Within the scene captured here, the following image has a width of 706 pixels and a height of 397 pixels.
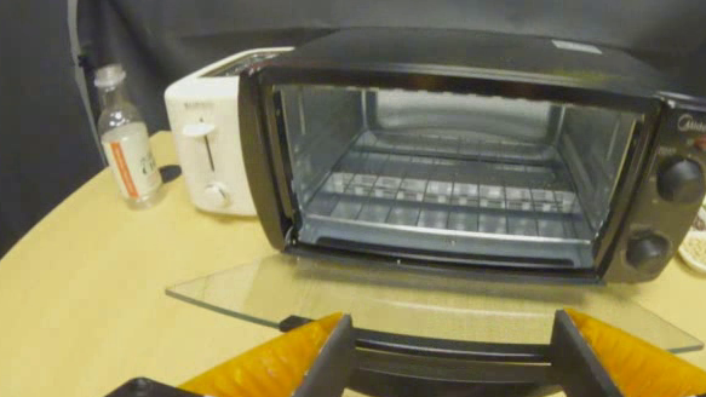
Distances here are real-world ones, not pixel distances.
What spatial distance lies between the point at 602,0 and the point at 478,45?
347mm

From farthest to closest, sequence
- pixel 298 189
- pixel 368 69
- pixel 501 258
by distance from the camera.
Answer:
pixel 298 189
pixel 501 258
pixel 368 69

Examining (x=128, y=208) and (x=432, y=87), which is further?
(x=128, y=208)

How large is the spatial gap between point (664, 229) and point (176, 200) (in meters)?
0.541

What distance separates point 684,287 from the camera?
266 mm

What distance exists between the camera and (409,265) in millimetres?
316

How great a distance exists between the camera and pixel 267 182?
304mm

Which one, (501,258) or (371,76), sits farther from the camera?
(501,258)

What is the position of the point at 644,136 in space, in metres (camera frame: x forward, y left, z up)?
(0.198, -0.186, 0.045)

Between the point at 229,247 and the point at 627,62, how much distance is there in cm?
45.6

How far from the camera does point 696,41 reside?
1.340 ft

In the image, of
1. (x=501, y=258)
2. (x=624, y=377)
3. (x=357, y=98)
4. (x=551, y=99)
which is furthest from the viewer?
(x=357, y=98)

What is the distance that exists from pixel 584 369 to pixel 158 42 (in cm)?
80.2

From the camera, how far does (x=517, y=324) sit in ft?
0.923

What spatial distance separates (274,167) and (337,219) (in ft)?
0.274

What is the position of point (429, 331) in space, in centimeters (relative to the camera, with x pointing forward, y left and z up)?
(28.9, -5.4, -12.1)

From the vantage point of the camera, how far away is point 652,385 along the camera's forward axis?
70 millimetres

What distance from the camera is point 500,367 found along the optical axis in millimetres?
143

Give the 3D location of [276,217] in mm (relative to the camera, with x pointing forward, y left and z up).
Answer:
(324, 65, -18)

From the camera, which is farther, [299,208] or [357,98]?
[357,98]

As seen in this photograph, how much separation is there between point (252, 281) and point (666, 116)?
370 millimetres

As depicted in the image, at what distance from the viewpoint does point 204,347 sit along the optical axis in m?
0.282

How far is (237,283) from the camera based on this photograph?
1.156 ft
